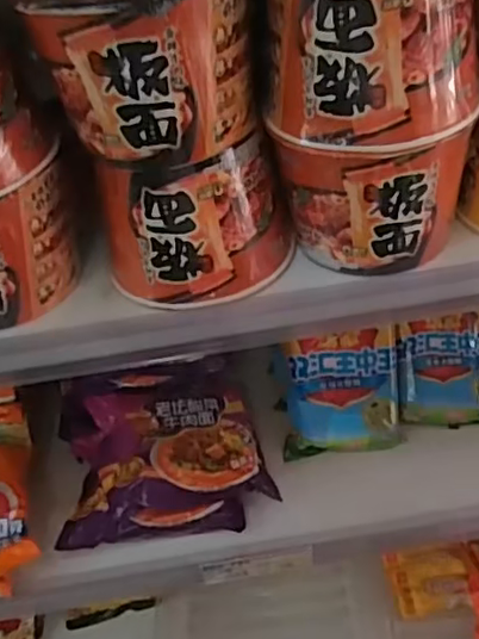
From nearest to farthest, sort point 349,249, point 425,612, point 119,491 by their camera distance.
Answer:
point 349,249, point 119,491, point 425,612

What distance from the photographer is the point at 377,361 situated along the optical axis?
0.715 meters

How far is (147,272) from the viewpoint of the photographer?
48.8 cm

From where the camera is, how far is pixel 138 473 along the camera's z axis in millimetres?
666

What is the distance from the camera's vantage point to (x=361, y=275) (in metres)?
0.502

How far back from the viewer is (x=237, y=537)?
682mm

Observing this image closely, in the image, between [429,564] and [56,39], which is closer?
[56,39]

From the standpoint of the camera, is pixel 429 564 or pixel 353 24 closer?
pixel 353 24

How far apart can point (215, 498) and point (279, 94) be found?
41.1cm

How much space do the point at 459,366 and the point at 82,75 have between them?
513 mm

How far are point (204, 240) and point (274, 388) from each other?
1.309ft

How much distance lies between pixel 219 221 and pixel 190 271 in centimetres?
4.2

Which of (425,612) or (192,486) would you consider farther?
(425,612)

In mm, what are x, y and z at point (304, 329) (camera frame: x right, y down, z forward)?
(65, 10, 692)

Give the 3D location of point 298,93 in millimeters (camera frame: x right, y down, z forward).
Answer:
(36, -138, 420)

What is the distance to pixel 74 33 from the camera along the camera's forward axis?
37.2 centimetres

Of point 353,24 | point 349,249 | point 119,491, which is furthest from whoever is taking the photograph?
point 119,491

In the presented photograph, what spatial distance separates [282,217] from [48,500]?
0.428m

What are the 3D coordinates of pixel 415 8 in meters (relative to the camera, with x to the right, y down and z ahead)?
(0.097, -0.171, 0.373)

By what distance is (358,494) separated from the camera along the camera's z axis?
707 millimetres

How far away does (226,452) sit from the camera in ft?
2.282

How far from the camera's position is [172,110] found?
40.1cm

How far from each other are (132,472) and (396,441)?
27.4 centimetres
